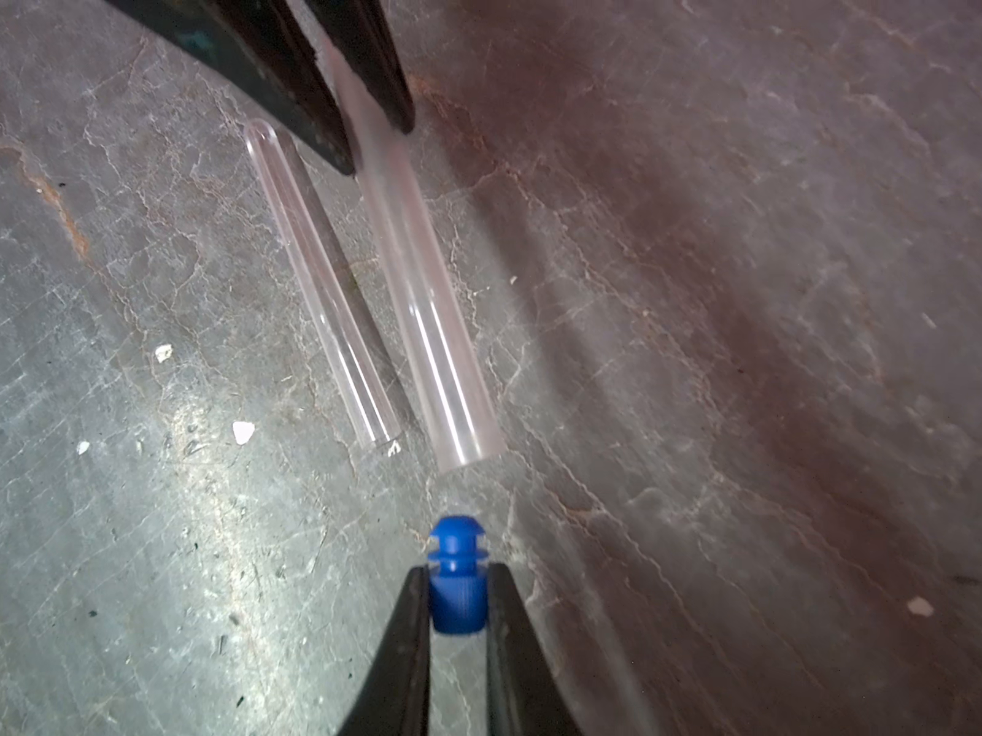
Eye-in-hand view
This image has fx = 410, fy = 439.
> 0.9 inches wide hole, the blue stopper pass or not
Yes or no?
Yes
